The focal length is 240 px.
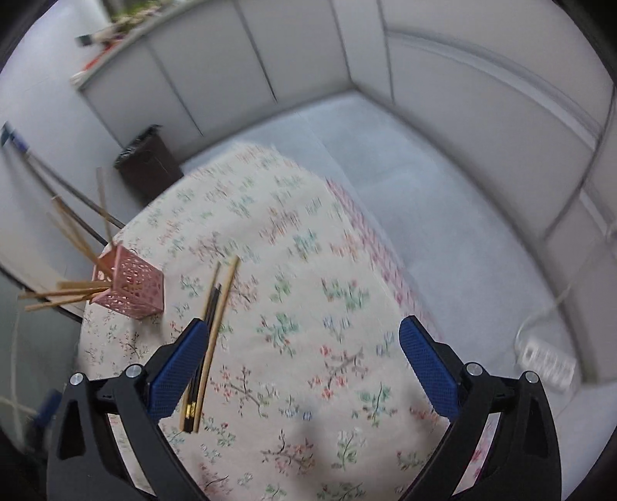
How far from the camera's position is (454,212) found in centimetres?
54.8

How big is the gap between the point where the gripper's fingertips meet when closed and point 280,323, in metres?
0.132

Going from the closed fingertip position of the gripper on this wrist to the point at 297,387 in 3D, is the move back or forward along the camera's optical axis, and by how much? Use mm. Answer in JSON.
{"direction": "forward", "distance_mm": 82}

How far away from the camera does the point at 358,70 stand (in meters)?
0.841

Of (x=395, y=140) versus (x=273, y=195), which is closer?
(x=273, y=195)

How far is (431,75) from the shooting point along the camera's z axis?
46.7cm

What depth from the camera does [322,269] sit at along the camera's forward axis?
0.884 feet

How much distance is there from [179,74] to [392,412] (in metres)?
1.249

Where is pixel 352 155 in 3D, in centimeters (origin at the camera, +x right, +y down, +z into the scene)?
(16.7, -34.2, 76.0)

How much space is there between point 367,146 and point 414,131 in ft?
0.712

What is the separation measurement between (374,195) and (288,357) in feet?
1.781

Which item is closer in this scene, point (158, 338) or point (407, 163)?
point (158, 338)

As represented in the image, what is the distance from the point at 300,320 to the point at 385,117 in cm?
94.9

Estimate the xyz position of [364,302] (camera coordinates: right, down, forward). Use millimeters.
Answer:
(61, 49, 232)

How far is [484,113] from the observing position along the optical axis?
373 mm

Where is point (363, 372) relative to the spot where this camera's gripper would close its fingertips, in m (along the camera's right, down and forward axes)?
(0.056, 0.076, 0.073)

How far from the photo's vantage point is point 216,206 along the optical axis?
1.221 feet

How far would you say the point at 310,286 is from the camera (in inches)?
10.43

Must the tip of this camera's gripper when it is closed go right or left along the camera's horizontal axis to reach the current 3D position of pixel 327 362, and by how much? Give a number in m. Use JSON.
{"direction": "right", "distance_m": 0.022}

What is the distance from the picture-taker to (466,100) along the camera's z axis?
404 mm

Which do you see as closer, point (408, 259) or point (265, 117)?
point (408, 259)

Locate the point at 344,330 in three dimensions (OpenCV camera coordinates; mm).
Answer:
(40, 77, 227)

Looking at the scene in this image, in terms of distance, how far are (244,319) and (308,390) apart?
11.1cm

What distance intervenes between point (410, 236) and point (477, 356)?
0.334 meters

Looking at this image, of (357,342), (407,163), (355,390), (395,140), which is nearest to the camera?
(355,390)

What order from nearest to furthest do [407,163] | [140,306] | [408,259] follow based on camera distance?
1. [140,306]
2. [408,259]
3. [407,163]

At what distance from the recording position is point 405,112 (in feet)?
2.385
